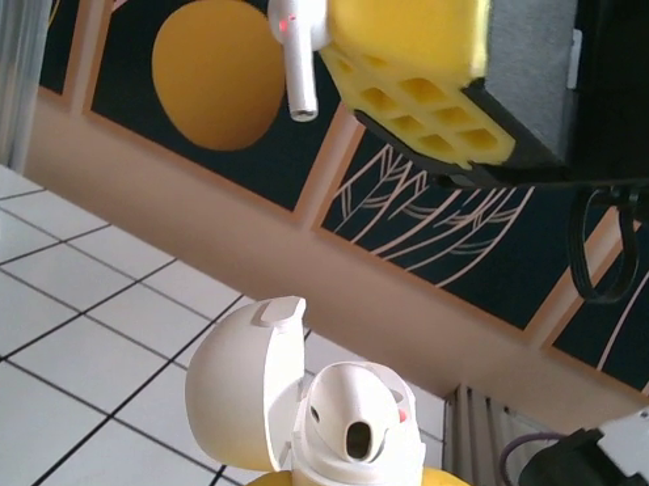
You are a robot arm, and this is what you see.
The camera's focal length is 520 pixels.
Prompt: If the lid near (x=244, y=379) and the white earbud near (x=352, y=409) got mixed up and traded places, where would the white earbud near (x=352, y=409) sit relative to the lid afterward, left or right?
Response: Left.

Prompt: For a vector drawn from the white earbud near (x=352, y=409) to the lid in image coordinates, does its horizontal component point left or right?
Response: Left.

